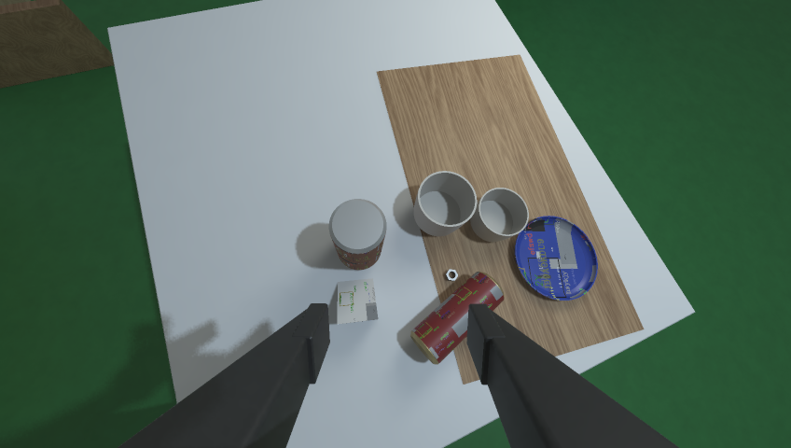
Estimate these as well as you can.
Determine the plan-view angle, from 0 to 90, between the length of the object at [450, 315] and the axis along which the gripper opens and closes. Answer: 40°
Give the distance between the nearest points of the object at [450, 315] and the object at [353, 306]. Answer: 5 cm
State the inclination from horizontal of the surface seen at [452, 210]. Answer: 0°
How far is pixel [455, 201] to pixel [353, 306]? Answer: 23 cm
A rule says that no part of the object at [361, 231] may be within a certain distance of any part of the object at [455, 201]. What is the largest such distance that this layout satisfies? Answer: 6 cm
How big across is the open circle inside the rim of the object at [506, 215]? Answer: 7 cm
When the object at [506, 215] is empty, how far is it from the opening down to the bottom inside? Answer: 4 cm
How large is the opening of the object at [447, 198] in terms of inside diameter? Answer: 8 cm
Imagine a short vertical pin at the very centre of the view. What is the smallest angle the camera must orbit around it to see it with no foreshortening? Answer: 71°
